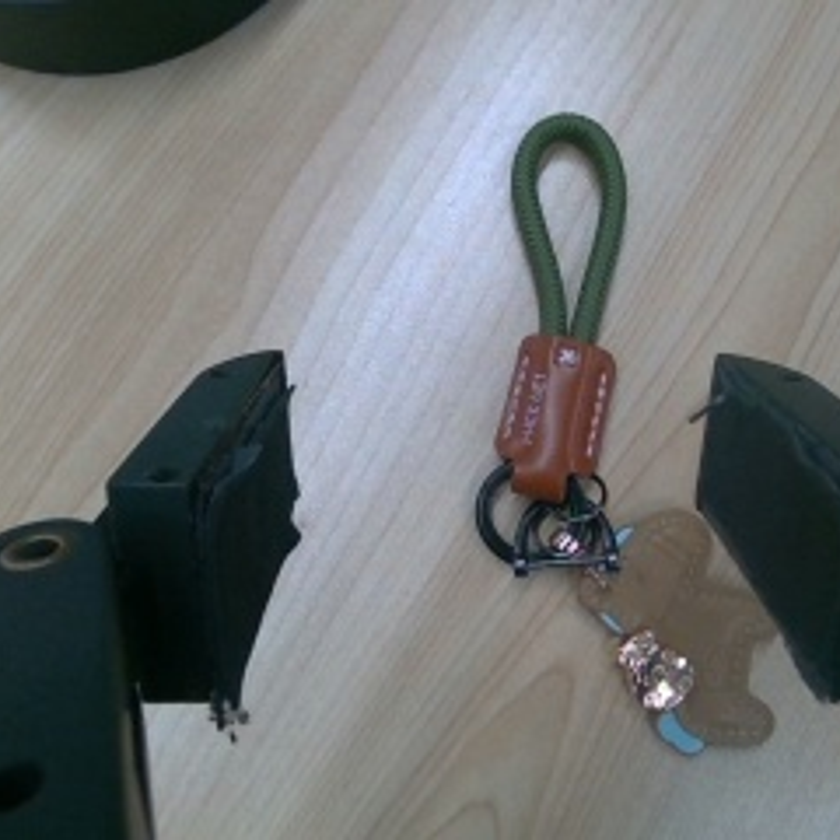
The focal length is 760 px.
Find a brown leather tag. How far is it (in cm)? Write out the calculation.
Location: (551, 428)
Endpoints: (536, 499), (571, 342)
Span in pixels = sqrt((571 - 536)^2 + (499 - 342)^2) = 161 px
True span ≈ 4.0 cm
Distance from the camera = focal length * true span / span in pixels = 760 * 4.0 / 161 = 18.9 cm
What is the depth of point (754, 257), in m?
0.21
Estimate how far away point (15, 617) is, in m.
0.06
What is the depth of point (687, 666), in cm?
18.6
